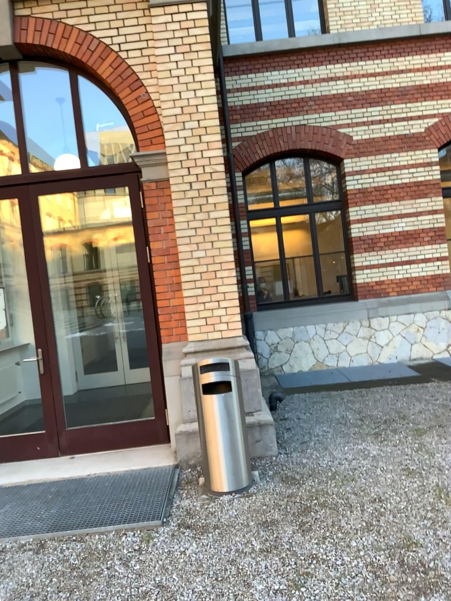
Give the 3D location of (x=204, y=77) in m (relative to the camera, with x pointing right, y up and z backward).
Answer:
(-0.18, 1.98, -4.59)

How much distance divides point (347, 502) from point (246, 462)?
0.89m

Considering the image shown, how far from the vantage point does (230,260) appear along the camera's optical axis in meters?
4.69

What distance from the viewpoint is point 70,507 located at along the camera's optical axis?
12.3 ft

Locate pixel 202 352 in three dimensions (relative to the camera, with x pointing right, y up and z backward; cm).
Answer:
(-21, -54, -462)

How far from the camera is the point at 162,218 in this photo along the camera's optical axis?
4.78 m

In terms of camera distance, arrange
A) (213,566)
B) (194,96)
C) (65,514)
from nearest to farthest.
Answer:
(213,566) → (65,514) → (194,96)

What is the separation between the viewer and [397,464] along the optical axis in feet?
12.9

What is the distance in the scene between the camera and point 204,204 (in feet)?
15.2

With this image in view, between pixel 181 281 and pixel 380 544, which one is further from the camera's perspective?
pixel 181 281

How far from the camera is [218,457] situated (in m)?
3.80

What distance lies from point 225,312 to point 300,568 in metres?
2.37

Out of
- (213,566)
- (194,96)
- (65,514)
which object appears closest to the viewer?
(213,566)

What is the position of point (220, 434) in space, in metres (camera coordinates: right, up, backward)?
(-0.03, -1.07, -3.83)

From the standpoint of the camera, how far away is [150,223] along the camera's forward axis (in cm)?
486

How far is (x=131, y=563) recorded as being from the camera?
298 cm

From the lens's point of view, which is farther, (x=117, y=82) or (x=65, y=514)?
(x=117, y=82)

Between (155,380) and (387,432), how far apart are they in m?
2.27

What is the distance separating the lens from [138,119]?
15.7 ft

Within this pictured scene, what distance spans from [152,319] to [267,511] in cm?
219

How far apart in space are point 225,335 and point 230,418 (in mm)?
959

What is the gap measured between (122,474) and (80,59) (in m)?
3.80
